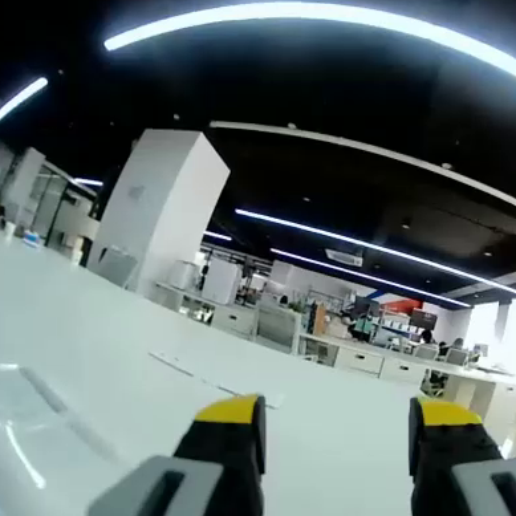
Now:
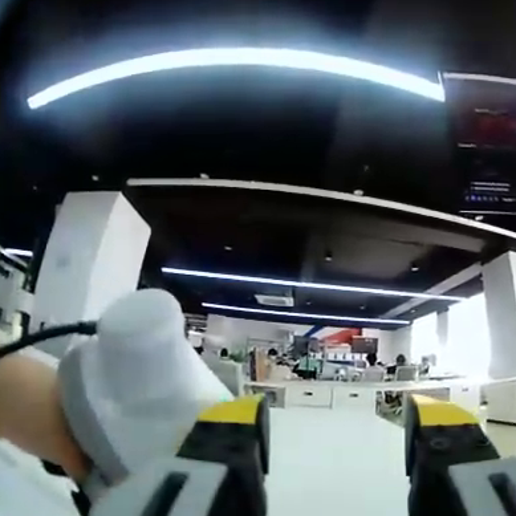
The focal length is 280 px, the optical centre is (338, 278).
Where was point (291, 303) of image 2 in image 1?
[359, 263]
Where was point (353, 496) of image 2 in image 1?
[401, 479]
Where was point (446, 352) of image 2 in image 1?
[499, 345]
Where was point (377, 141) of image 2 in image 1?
[472, 118]
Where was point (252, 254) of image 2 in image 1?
[330, 208]
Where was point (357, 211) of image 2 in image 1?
[441, 185]
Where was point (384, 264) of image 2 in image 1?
[458, 243]
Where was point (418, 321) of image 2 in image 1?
[479, 307]
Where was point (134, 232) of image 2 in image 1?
[212, 172]
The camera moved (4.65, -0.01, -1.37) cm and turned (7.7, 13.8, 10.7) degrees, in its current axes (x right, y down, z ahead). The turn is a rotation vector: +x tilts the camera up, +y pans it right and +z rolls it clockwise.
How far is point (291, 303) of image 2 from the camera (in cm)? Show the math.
Match in image 1: (359, 263)
Lens distortion: small
Without the rotation = (359, 263) rotated by (-7.7, -13.8, -10.7) degrees = (292, 303)
Disparity in x = 292 - 291 = 1 px, too small to triangulate
Depth by eye ≈ 517.3 cm
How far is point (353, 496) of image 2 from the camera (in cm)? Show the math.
Match in image 1: (401, 479)
Lens distortion: too large to triangulate
Depth by eye ≈ 28.1 cm
